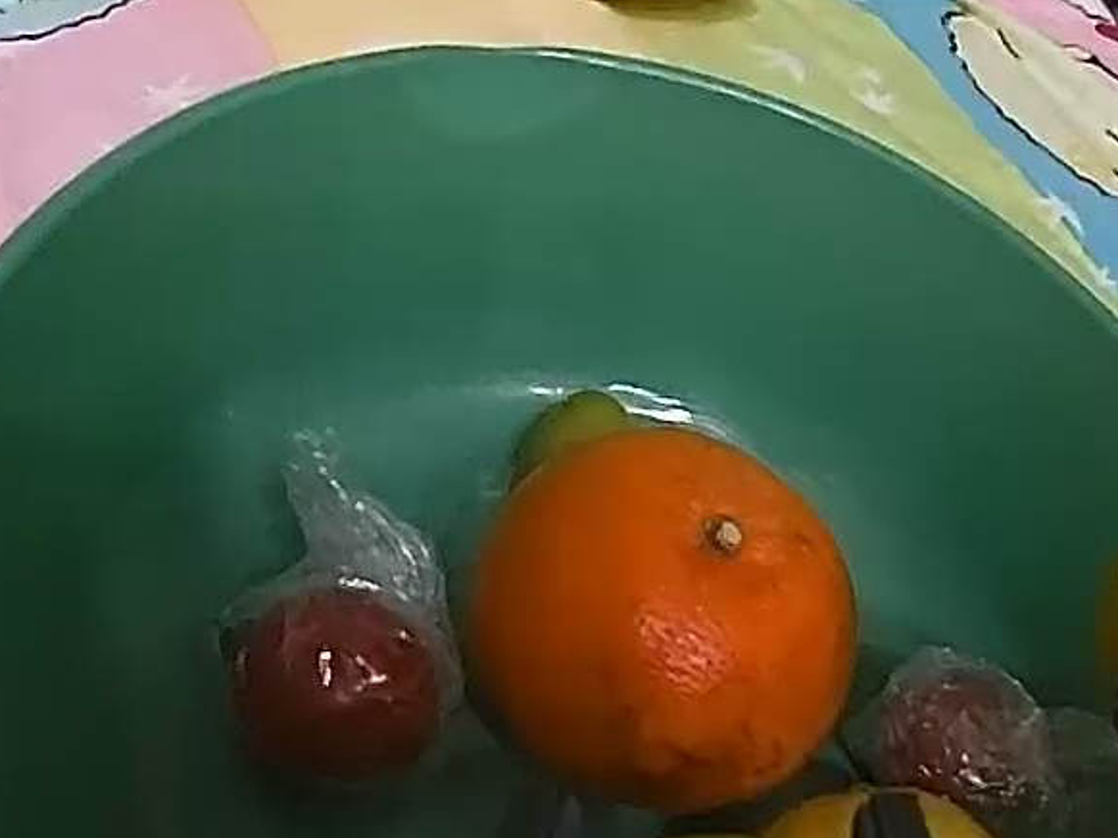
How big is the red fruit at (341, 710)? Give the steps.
Real size ≈ 3.1 cm
Endpoints: (317, 586), (356, 781)
Size in the image = √((356 − 317)² + (781 − 586)²) = 199 px
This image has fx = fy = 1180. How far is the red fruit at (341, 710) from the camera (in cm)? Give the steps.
Depth = focal length × real size / size in the image = 1180 × 3.1 / 199 = 18.4 cm
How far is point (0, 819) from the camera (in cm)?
11.9
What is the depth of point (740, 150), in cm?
21.6
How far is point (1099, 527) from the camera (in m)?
0.21
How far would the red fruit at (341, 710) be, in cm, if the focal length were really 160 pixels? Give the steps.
Depth = focal length × real size / size in the image = 160 × 3.1 / 199 = 2.5 cm
